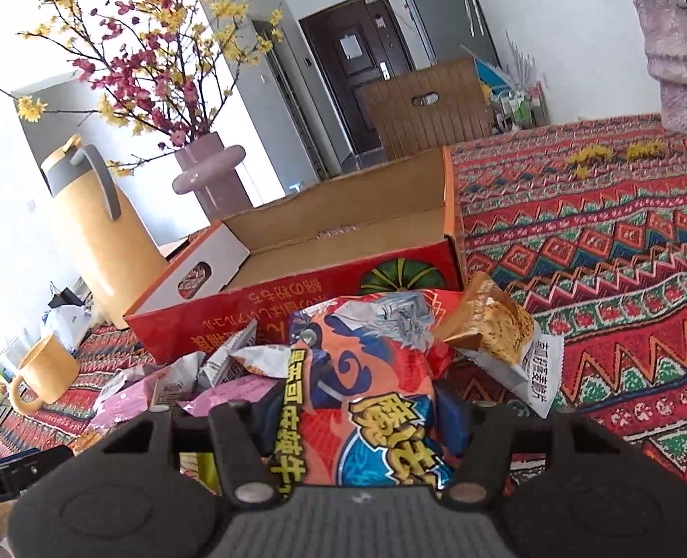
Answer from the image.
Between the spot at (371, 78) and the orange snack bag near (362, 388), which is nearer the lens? orange snack bag near (362, 388)
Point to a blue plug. not in this picture
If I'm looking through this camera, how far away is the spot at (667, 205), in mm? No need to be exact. 241
